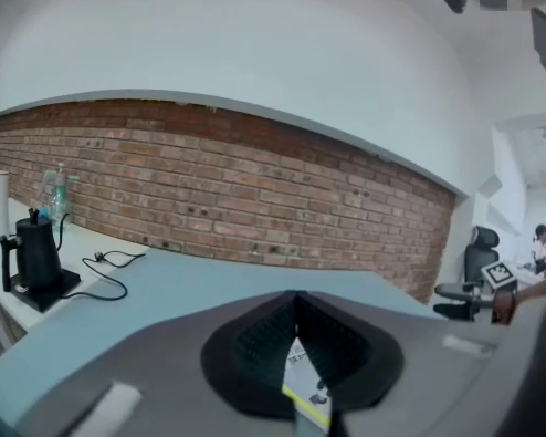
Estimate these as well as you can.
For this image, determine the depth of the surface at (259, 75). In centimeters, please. Looks like 52.2 centimeters.
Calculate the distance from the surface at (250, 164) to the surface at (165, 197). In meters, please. I'd say 0.396 meters.
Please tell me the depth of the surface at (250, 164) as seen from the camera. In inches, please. It's about 27.5 inches away.
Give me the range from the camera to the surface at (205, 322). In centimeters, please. Roughly 7.0 centimeters from the viewpoint.
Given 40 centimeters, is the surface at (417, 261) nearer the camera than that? No.
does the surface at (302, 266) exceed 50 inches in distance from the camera No.
